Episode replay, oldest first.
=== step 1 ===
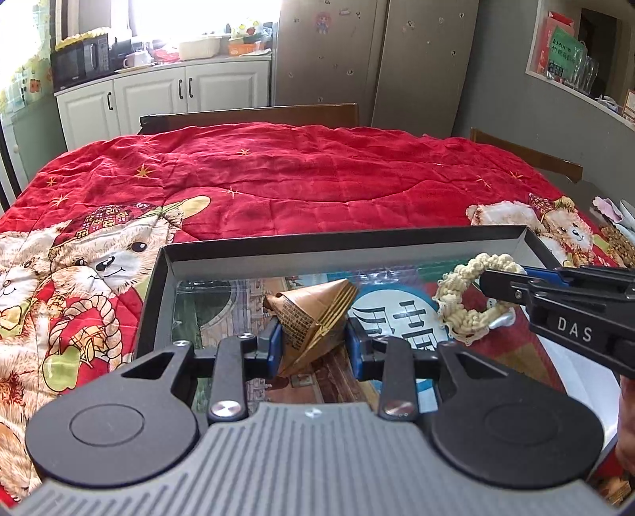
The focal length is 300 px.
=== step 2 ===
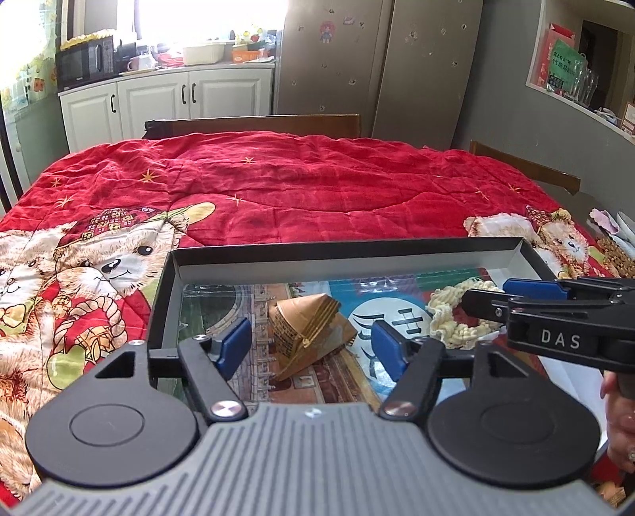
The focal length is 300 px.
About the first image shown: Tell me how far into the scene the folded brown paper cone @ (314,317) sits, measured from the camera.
5.3 inches.

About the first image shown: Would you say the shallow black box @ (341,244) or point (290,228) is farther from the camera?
Point (290,228).

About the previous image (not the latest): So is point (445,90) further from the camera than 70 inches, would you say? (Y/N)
N.

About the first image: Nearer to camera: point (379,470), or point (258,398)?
Point (379,470).

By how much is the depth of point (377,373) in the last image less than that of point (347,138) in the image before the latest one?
9.9 inches.

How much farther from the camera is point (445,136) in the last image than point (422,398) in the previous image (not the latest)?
46.4 inches.

